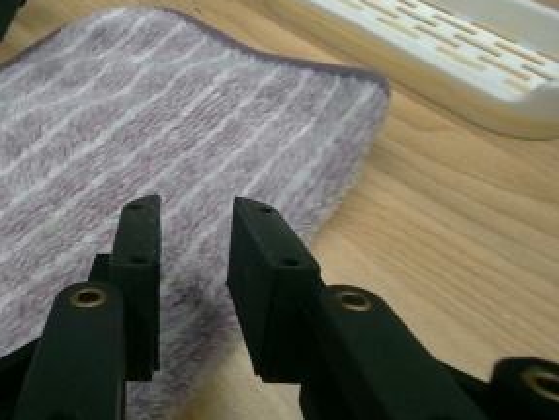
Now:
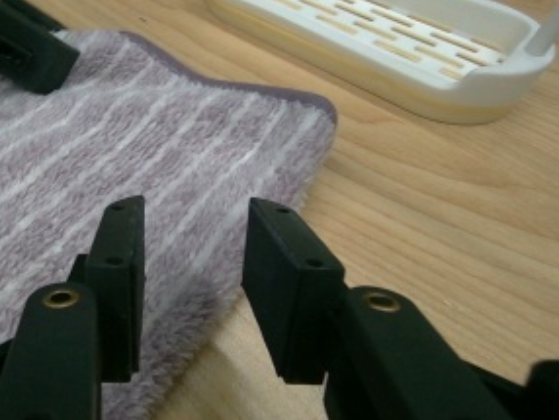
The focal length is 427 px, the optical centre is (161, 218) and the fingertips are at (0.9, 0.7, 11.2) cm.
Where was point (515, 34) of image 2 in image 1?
out of view
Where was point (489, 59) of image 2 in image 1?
[556, 73]
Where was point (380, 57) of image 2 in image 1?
[442, 64]
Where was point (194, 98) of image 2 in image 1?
[254, 76]
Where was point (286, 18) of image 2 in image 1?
[346, 17]
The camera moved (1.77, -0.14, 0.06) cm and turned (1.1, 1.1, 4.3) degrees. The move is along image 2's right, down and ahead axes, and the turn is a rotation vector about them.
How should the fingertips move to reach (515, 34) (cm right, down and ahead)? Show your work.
Match in image 1: out of view, so can't triangulate
Estimated depth ≈ 18.9 cm
Right of the camera ≈ 15.8 cm
Down from the camera ≈ -8.3 cm
Offset = (right, down, depth) − fingertips = (15.8, -8.3, 18.9) − (0.9, 0.7, 11.2) = (14.9, -9.0, 7.7) cm
Would closing now pinch that exact spot? no
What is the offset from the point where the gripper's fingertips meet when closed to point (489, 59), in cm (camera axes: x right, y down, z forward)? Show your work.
Match in image 1: (556, 73)
Lens distortion: small
Corrected for the turn = (556, 73) rotated by (-1.1, -1.1, -4.3) degrees = (527, 56)
Shift in x = 527 − 489 = 38 px
Pixels from centre = 527 − 161 = 366 px
Depth = (focal length × move right − pixels from centre × move ahead) / shift = (427 × 1.77 − 366 × 0.06) / 38 = (755.79 − 21.96) / 38 = 733.83 / 38 = 19.3 cm
Right of the camera ≈ 15.0 cm
Down from the camera ≈ -7.3 cm
Offset = (right, down, depth) − fingertips = (15.0, -7.3, 19.3) − (0.9, 0.7, 11.2) = (14.1, -8.0, 8.1) cm
Would closing now pinch that exact spot? no
